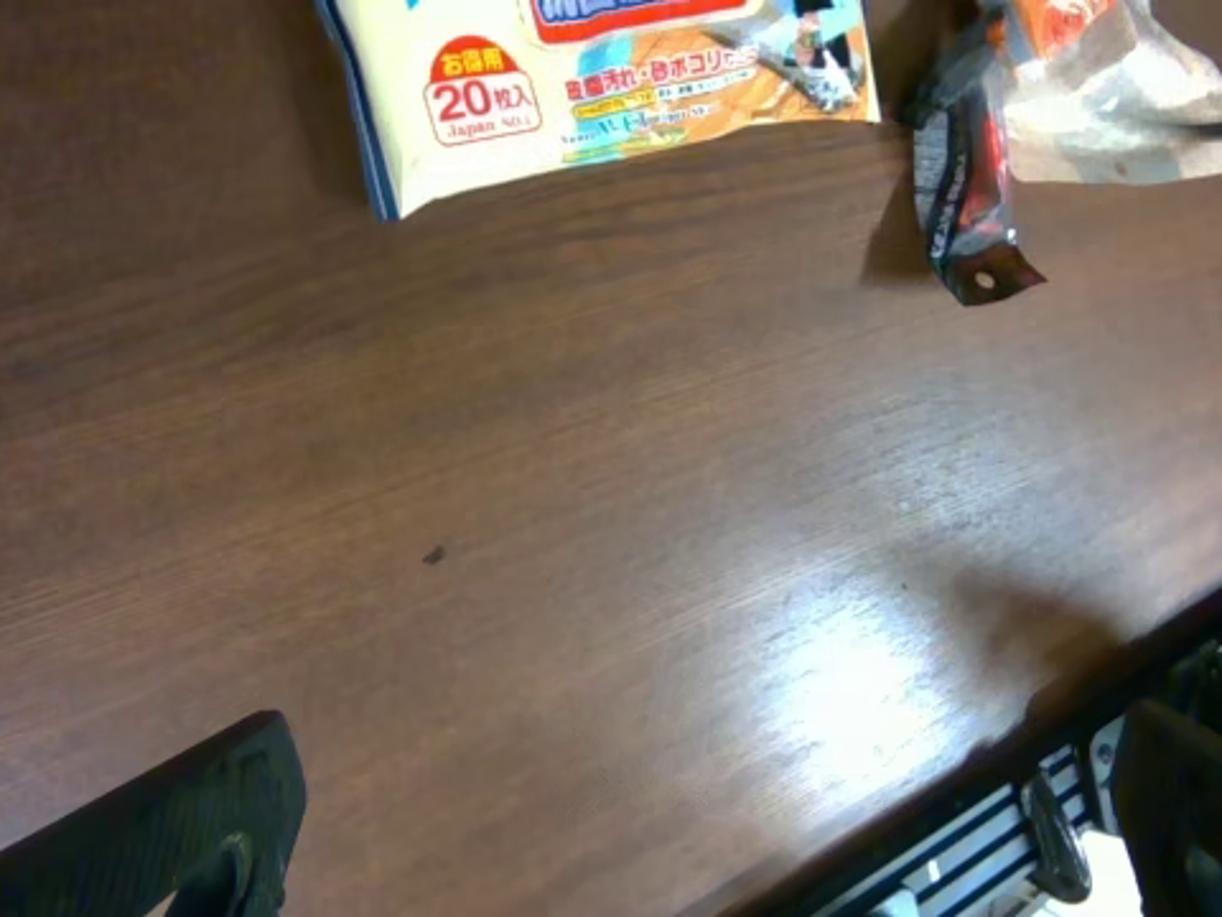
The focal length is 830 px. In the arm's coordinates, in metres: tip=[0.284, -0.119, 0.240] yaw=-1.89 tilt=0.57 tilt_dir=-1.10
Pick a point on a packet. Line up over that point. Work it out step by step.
Packet: at (510, 90)
Going straight down, the gripper lands at: (442, 506)
Offset right in the image ≈ 0.019 m
Offset up in the image ≈ 0.153 m
Image right, in the arm's axes = (cos(yaw), sin(yaw)) = (cos(-1.89), sin(-1.89)) = (-0.314, -0.949)
Image up, in the arm's axes = (-sin(yaw), cos(yaw)) = (0.949, -0.314)
Move = offset right × image right + offset up × image up = 0.019 × (-0.314, -0.949) + 0.153 × (0.949, -0.314) = (0.139, -0.066) m
Goal = tip + move = (0.284, -0.119) + (0.139, -0.066) = (0.423, -0.185) m
Distance to move = √(0.139² + (-0.066)²) = 0.154 m
Already lined up (within 0.02 m)? 0.154 ≥ 0.02, so no
